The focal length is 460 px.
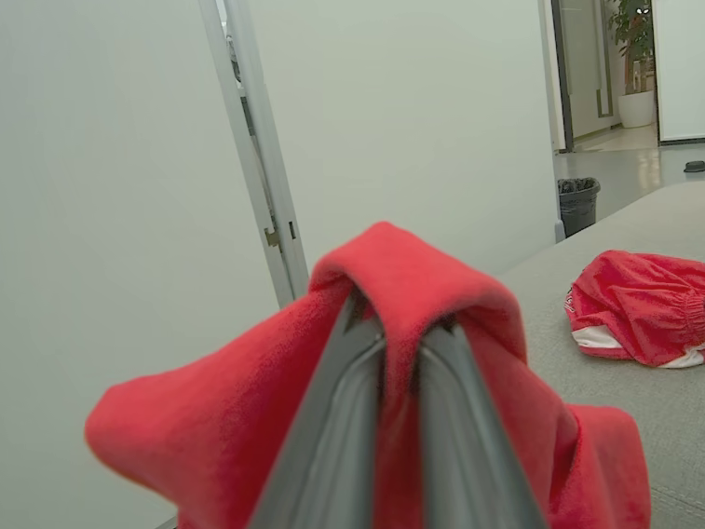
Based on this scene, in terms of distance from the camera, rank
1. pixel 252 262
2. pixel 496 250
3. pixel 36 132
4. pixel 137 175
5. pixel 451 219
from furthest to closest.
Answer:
pixel 496 250, pixel 451 219, pixel 252 262, pixel 137 175, pixel 36 132

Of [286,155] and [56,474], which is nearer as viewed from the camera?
[56,474]

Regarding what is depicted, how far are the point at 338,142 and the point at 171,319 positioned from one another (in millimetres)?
456

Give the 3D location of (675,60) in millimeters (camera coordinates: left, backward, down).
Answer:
(-2325, -3038, -1472)

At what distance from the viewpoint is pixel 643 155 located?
10.408 ft

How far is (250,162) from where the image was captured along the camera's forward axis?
82.4cm

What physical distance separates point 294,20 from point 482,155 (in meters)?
0.605

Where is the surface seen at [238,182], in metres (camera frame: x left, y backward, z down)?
(0.198, -0.817, -0.146)

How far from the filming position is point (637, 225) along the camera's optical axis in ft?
2.746

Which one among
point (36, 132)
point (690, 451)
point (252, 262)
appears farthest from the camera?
point (252, 262)

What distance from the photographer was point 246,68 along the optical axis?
0.792m

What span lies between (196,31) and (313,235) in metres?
0.408

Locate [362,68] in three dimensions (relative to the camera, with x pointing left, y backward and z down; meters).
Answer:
(-0.022, -0.935, -0.408)

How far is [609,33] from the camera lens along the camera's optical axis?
396.3 cm

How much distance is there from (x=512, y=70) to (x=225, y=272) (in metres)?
0.961

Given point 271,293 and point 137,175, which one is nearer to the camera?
point 137,175

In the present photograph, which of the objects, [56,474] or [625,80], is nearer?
[56,474]

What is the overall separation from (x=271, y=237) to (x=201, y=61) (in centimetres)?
32.0

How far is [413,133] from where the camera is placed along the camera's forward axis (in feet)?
3.411

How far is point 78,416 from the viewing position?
707mm

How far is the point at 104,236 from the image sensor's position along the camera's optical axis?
70.3 cm

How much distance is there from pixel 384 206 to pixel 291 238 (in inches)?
9.37

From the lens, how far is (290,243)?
88.9 cm
